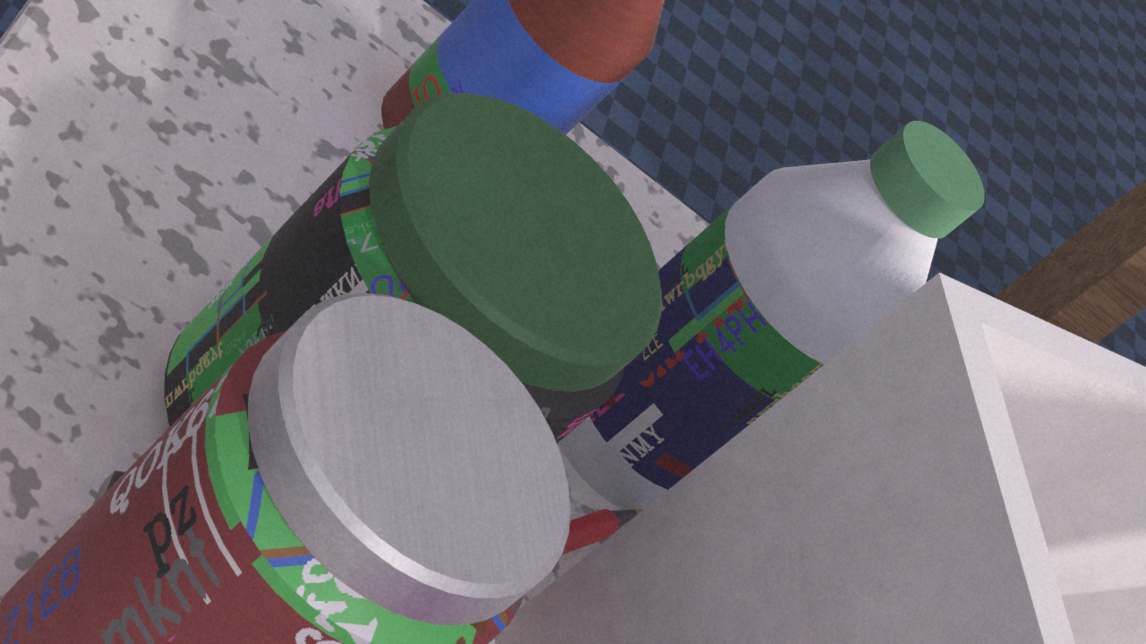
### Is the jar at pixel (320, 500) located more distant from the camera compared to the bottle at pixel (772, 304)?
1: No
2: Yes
1

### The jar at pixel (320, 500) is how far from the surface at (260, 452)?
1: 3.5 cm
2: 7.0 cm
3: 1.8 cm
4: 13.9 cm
3

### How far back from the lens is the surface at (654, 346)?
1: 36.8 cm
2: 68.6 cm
2

